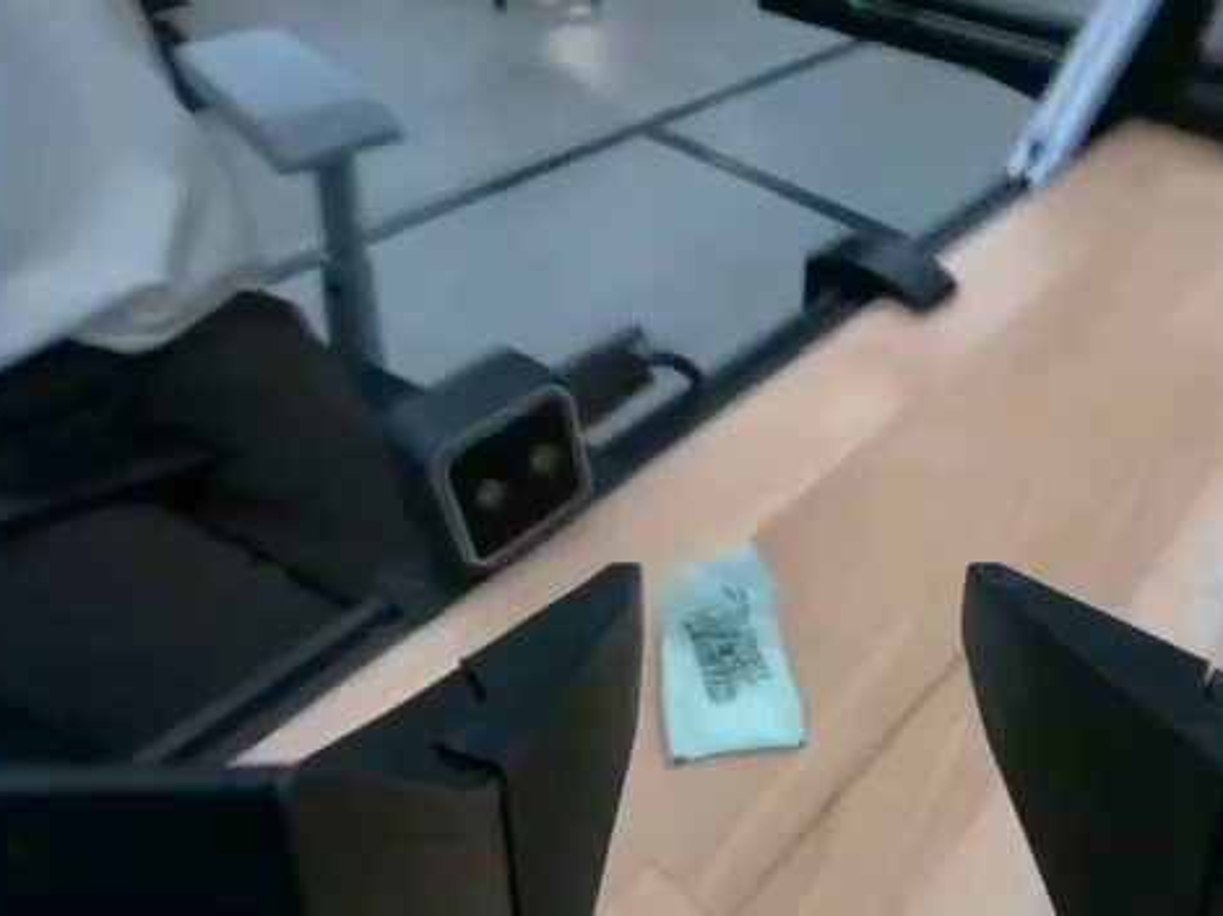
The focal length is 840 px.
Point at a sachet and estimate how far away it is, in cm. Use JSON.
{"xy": [722, 659], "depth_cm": 21.4}
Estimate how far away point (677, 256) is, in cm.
188.1
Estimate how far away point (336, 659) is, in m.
0.218
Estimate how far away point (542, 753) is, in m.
0.066
